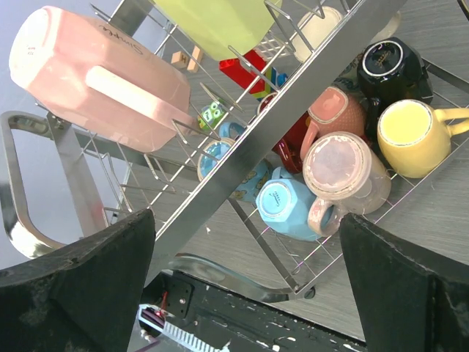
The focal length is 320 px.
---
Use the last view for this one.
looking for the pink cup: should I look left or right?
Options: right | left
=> left
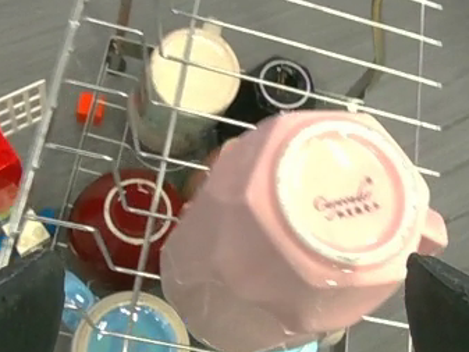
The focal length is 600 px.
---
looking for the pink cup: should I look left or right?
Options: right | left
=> right
